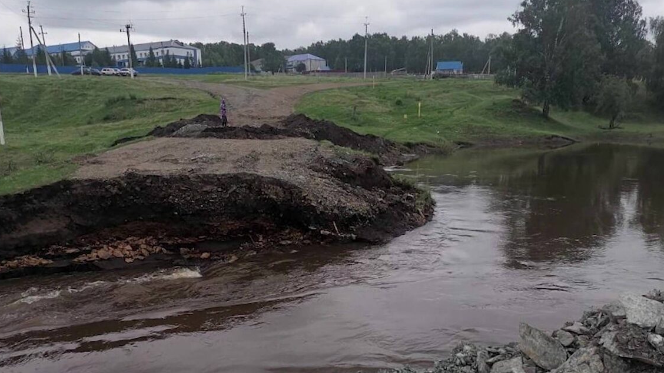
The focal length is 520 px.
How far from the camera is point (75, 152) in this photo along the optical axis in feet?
79.8

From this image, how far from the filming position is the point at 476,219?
1786 centimetres

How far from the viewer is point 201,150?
18.4m

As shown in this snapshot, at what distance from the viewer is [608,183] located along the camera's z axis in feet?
81.3

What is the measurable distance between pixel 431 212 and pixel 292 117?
14.1 m

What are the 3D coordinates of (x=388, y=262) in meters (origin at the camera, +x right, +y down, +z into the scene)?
(1.47, 1.99, 13.48)

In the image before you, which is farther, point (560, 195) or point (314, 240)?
point (560, 195)

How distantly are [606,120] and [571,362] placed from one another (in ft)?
155

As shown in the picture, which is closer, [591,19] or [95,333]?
[95,333]

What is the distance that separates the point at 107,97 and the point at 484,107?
106 feet

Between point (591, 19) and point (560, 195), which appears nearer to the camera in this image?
point (560, 195)

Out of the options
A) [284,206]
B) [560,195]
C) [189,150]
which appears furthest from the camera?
[560,195]

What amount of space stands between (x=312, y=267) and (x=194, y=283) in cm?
295

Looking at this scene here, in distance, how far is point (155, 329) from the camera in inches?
391

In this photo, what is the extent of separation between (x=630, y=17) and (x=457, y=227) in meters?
49.2

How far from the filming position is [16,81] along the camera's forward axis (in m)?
44.3

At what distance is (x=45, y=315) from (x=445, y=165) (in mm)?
23607

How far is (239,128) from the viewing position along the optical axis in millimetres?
23215

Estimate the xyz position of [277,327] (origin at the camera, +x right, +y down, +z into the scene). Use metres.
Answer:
(-1.06, 2.75, 10.02)

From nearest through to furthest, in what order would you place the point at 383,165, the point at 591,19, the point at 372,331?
the point at 372,331 → the point at 383,165 → the point at 591,19

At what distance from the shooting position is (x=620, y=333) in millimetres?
6974

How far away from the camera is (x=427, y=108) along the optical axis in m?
47.5

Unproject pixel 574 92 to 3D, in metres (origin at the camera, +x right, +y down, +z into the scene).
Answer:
(20.38, -7.93, 43.47)
